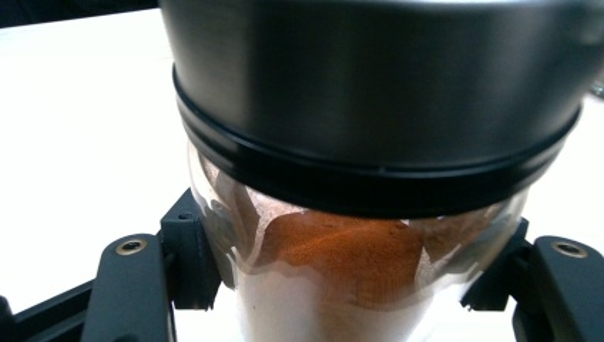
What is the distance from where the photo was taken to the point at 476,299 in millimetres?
78

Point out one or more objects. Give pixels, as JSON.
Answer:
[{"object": "metal-lidded spice jar", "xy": [371, 143]}]

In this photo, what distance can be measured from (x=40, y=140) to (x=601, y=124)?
439 millimetres

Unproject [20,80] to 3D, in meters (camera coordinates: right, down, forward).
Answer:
(-0.276, -0.089, 0.302)

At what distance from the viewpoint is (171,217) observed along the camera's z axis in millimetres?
75

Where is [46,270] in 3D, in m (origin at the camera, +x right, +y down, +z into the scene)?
(-0.134, 0.052, 0.161)

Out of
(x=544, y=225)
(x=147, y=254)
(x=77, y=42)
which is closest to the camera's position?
(x=147, y=254)

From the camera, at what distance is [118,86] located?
0.293 meters

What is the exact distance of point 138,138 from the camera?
0.236 meters

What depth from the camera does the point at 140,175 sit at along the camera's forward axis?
0.685 feet

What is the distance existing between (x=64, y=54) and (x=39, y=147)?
0.575 feet

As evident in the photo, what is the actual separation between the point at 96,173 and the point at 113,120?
6.2 cm

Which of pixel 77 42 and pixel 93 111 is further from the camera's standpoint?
pixel 77 42

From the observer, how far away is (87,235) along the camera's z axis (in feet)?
0.578

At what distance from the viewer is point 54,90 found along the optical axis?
11.34 inches

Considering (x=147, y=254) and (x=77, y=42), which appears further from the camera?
(x=77, y=42)

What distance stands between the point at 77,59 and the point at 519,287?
0.426 metres

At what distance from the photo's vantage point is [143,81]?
11.78 inches
